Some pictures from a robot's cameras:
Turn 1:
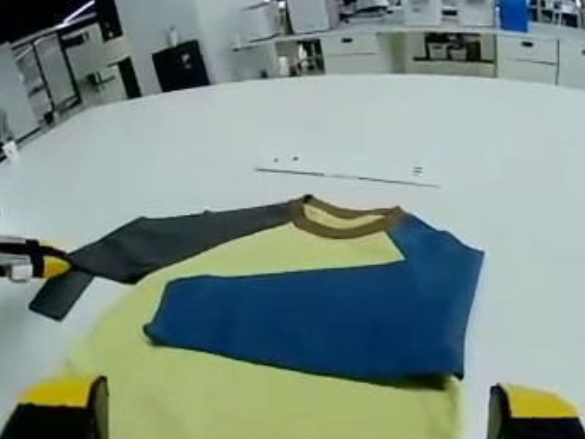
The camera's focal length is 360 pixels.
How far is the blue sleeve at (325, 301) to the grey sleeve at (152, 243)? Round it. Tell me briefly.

Around 26 centimeters.

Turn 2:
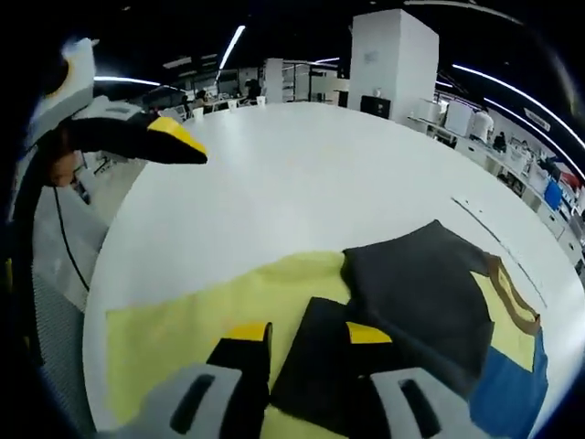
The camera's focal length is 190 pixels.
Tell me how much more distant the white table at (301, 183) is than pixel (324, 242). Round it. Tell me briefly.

Something like 8 centimeters.

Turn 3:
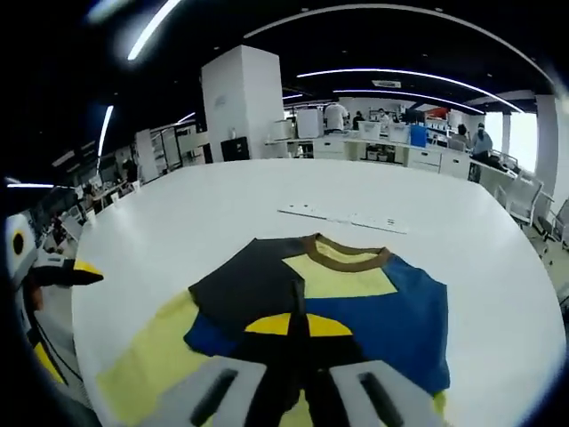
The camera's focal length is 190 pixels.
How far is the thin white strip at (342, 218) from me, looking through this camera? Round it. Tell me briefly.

About 38 centimeters.

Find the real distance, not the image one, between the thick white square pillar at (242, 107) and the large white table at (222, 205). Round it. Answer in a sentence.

It comes to 251 centimeters.

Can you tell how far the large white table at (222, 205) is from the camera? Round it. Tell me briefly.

Close to 52 centimeters.

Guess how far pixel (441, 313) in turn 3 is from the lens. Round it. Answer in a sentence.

Pixel (441, 313) in turn 3 sits about 15 centimeters away.

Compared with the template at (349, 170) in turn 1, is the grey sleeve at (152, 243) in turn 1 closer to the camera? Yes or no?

yes

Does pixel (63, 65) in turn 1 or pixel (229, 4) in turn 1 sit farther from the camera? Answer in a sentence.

The farther one is pixel (63, 65) in turn 1.

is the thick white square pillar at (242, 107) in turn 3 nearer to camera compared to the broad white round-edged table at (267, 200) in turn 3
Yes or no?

no

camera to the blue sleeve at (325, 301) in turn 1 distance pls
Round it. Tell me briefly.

32 centimeters or so.

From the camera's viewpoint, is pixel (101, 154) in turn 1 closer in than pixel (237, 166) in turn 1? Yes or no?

no

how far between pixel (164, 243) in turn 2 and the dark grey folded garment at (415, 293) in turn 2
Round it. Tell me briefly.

Just about 25 centimeters.

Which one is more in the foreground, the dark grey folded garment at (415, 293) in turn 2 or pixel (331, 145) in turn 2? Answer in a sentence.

The dark grey folded garment at (415, 293) in turn 2 is closest.

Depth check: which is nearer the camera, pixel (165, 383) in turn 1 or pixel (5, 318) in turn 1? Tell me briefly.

Pixel (165, 383) in turn 1, by the look of it.

